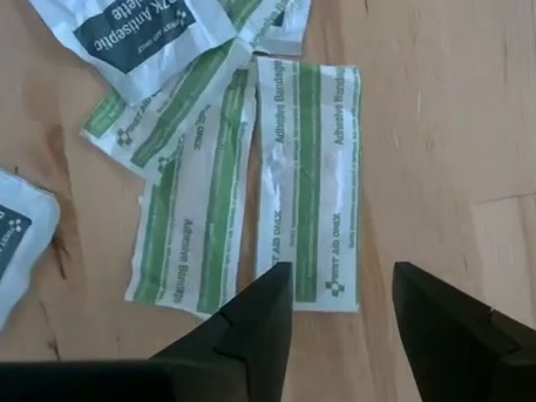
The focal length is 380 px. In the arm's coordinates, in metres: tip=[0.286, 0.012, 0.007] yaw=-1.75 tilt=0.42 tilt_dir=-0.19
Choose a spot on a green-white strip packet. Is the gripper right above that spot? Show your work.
Green-white strip packet: at (309, 218)
Spot straight below the gripper: (343, 270)
Offset right in the picture ≈ -0.012 m
Offset up in the picture ≈ 0.017 m
Picture right, in the arm's axes = (cos(yaw), sin(yaw)) = (cos(-1.75), sin(-1.75)) = (-0.178, -0.984)
Picture up, in the arm's axes = (-sin(yaw), cos(yaw)) = (0.984, -0.178)
Move = offset right · picture right + offset up · picture up = -0.012 · (-0.178, -0.984) + 0.017 · (0.984, -0.178) = (0.019, 0.009) m
Goal = tip + move = (0.286, 0.012) + (0.019, 0.009) = (0.305, 0.021) m
Length of the move = √(0.019² + 0.009²) = 0.021 m
Lined up (within 0.02 m)? 0.021 ≥ 0.02, so no
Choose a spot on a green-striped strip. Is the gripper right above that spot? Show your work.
Green-striped strip: at (309, 189)
Spot straight below the gripper: (343, 270)
Offset right in the picture ≈ -0.012 m
Offset up in the picture ≈ 0.026 m
Picture right, in the arm's axes = (cos(yaw), sin(yaw)) = (cos(-1.75), sin(-1.75)) = (-0.178, -0.984)
Picture up, in the arm's axes = (-sin(yaw), cos(yaw)) = (0.984, -0.178)
Move = offset right · picture right + offset up · picture up = -0.012 · (-0.178, -0.984) + 0.026 · (0.984, -0.178) = (0.028, 0.007) m
Goal = tip + move = (0.286, 0.012) + (0.028, 0.007) = (0.314, 0.019) m
Length of the move = √(0.028² + 0.007²) = 0.029 m
Lined up (within 0.02 m)? 0.029 ≥ 0.02, so no
